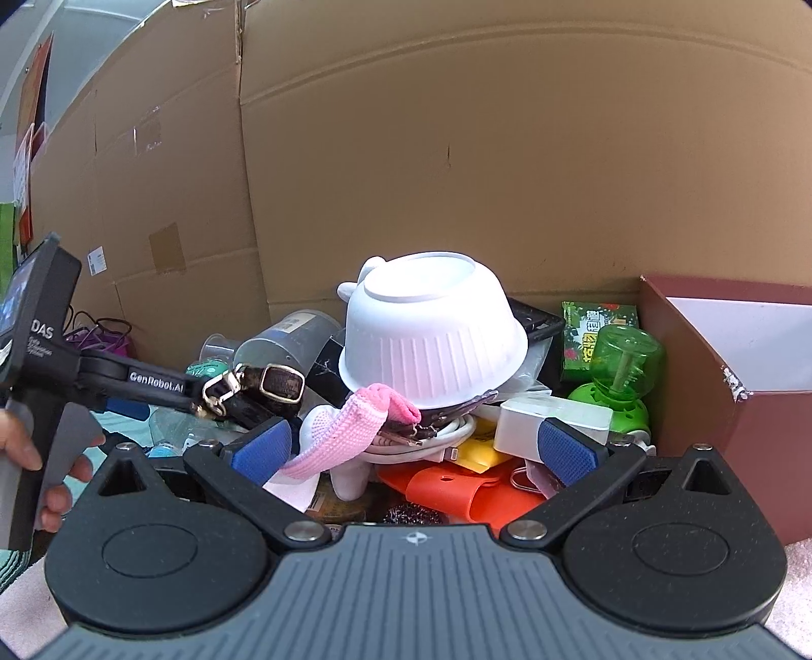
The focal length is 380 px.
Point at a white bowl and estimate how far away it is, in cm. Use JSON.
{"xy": [432, 335], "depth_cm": 18.6}
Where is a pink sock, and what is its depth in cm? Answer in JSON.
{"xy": [356, 432], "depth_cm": 15.4}
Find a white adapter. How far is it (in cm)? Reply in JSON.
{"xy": [520, 429], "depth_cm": 17.2}
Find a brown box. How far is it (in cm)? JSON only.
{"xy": [721, 366], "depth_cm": 12.0}
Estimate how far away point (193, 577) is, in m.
0.040
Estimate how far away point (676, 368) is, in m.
0.177
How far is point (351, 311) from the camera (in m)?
0.212
